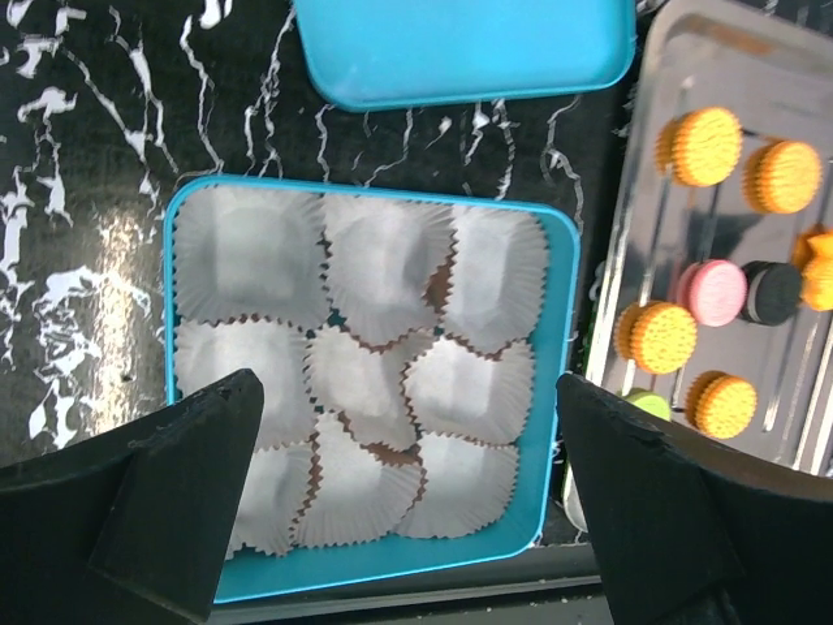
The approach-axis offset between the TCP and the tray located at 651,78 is 217mm.
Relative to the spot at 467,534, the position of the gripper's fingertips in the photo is higher.
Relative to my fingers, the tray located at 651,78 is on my right.
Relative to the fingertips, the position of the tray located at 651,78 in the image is higher.
